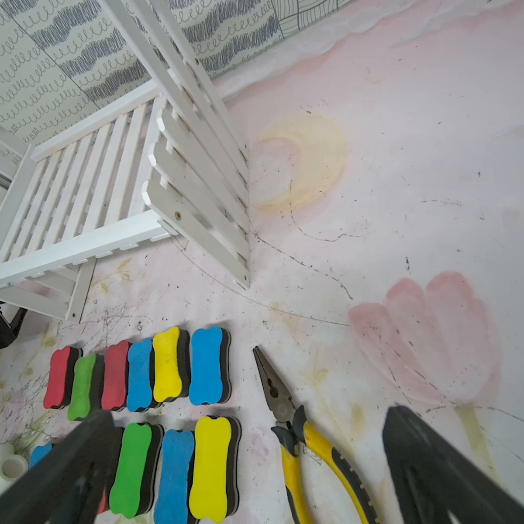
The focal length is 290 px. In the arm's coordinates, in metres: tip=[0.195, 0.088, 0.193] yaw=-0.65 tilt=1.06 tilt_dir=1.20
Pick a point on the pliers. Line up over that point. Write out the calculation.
Pliers: pixel (294, 430)
Spot straight below the gripper: (345, 436)
Error right in the image ~ -0.038 m
Error up in the image ~ 0.004 m
Image right, in the arm's axes = (cos(yaw), sin(yaw)) = (cos(-0.65), sin(-0.65)) = (0.796, -0.605)
Image up, in the arm's axes = (-sin(yaw), cos(yaw)) = (0.605, 0.796)
Move = error right * image right + error up * image up = -0.038 * (0.796, -0.605) + 0.004 * (0.605, 0.796) = (-0.028, 0.026) m
Target = tip + move = (0.195, 0.088) + (-0.028, 0.026) = (0.167, 0.114) m
Distance to move = sqrt((-0.028)**2 + 0.026**2) = 0.038 m
Lined up to begin with (within 0.02 m)? 0.038 >= 0.02, so no
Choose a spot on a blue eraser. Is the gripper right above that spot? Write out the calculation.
Blue eraser: pixel (210, 390)
Spot straight below the gripper: (345, 436)
Error right in the image ~ -0.119 m
Error up in the image ~ 0.036 m
Image right, in the arm's axes = (cos(yaw), sin(yaw)) = (cos(-0.65), sin(-0.65)) = (0.796, -0.605)
Image up, in the arm's axes = (-sin(yaw), cos(yaw)) = (0.605, 0.796)
Move = error right * image right + error up * image up = -0.119 * (0.796, -0.605) + 0.036 * (0.605, 0.796) = (-0.073, 0.101) m
Target = tip + move = (0.195, 0.088) + (-0.073, 0.101) = (0.122, 0.189) m
Distance to move = sqrt((-0.073)**2 + 0.101**2) = 0.125 m
Lined up (within 0.02 m)? 0.125 >= 0.02, so no
